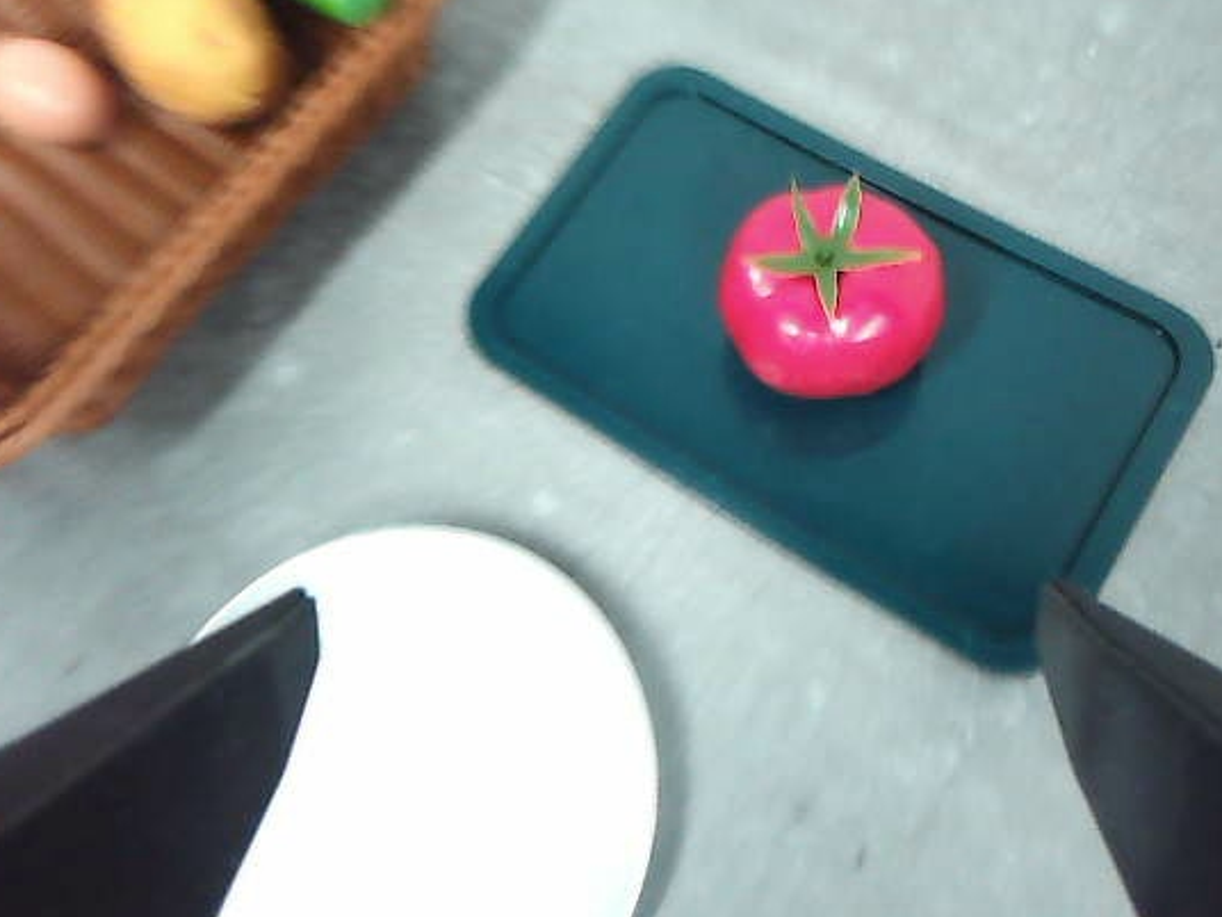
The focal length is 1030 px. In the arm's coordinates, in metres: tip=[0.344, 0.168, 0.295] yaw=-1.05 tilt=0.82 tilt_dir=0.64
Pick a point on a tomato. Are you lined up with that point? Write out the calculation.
Tomato: pixel (831, 295)
Going straight down, the gripper lands at: (767, 775)
Gap right in the image: about 0.028 m
Gap up in the image: about 0.144 m
Image right, in the arm's axes = (cos(yaw), sin(yaw)) = (cos(-1.05), sin(-1.05)) = (0.498, -0.867)
Image up, in the arm's axes = (-sin(yaw), cos(yaw)) = (0.867, 0.498)
Move = gap right * image right + gap up * image up = 0.028 * (0.498, -0.867) + 0.144 * (0.867, 0.498) = (0.139, 0.047) m
Goal = tip + move = (0.344, 0.168) + (0.139, 0.047) = (0.483, 0.215) m
Distance to move = sqrt(0.139^2 + 0.047^2) = 0.147 m
Lined up (within 0.02 m)? 0.147 >= 0.02, so no
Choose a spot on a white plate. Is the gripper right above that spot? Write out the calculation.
White plate: pixel (470, 778)
Going straight down, the gripper lands at: (767, 775)
Gap right in the image: about -0.105 m
Gap up in the image: about -0.001 m
Image right, in the arm's axes = (cos(yaw), sin(yaw)) = (cos(-1.05), sin(-1.05)) = (0.498, -0.867)
Image up, in the arm's axes = (-sin(yaw), cos(yaw)) = (0.867, 0.498)
Move = gap right * image right + gap up * image up = -0.105 * (0.498, -0.867) + (-0.001) * (0.867, 0.498) = (-0.053, 0.091) m
Goal = tip + move = (0.344, 0.168) + (-0.053, 0.091) = (0.291, 0.259) m
Distance to move = sqrt((-0.053)^2 + 0.091^2) = 0.105 m
Lined up (within 0.02 m)? 0.105 >= 0.02, so no
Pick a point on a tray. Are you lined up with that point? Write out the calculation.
Tray: pixel (988, 477)
Going straight down, the gripper lands at: (767, 775)
Gap right in the image: about 0.086 m
Gap up in the image: about 0.104 m
Image right, in the arm's axes = (cos(yaw), sin(yaw)) = (cos(-1.05), sin(-1.05)) = (0.498, -0.867)
Image up, in the arm's axes = (-sin(yaw), cos(yaw)) = (0.867, 0.498)
Move = gap right * image right + gap up * image up = 0.086 * (0.498, -0.867) + 0.104 * (0.867, 0.498) = (0.133, -0.023) m
Goal = tip + move = (0.344, 0.168) + (0.133, -0.023) = (0.477, 0.145) m
Distance to move = sqrt(0.133^2 + (-0.023)^2) = 0.135 m
Lined up (within 0.02 m)? 0.135 >= 0.02, so no
